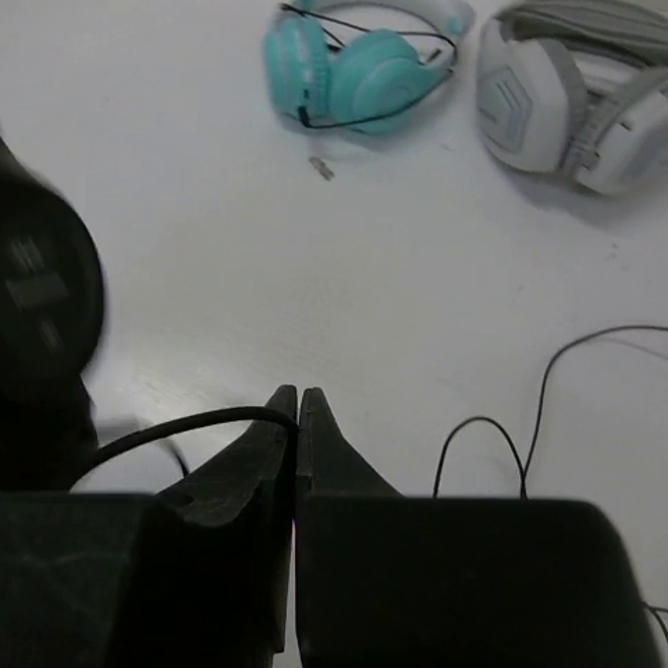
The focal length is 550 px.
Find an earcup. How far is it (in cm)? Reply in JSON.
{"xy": [295, 45], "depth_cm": 45.3}
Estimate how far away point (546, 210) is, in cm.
46.3
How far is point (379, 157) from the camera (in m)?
0.49
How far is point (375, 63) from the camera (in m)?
0.44
